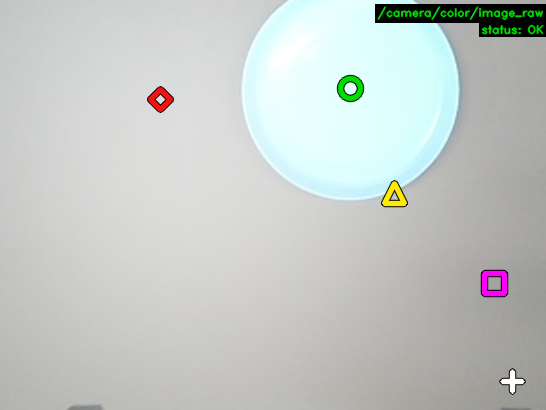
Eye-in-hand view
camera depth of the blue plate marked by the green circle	575 millimetres.
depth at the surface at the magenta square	589 millimetres.
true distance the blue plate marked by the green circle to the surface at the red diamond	171 millimetres.
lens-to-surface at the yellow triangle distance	591 millimetres.
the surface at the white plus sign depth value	601 millimetres.
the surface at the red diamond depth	610 millimetres.
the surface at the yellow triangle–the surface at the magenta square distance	122 millimetres.
